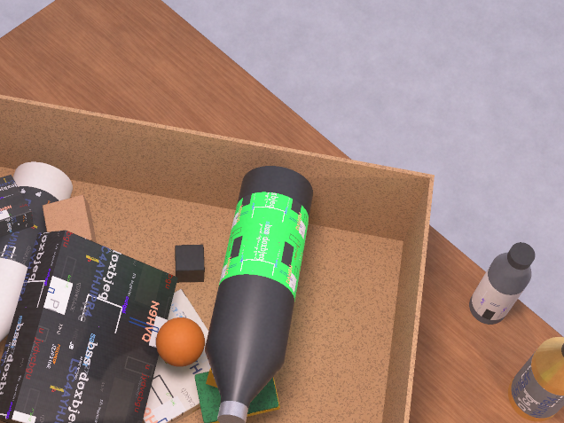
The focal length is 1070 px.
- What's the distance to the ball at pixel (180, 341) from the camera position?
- 121cm.
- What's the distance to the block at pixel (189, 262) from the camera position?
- 134cm.
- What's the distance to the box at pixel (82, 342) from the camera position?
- 117cm.
